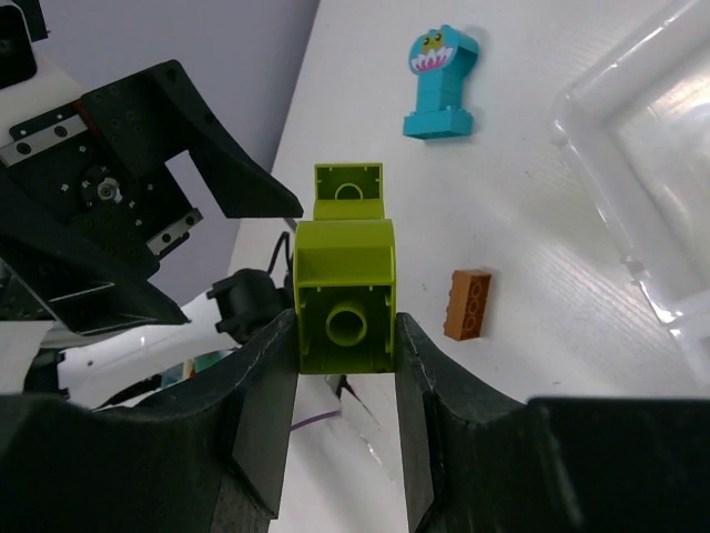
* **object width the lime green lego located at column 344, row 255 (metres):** 0.033
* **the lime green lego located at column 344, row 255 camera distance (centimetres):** 14.1
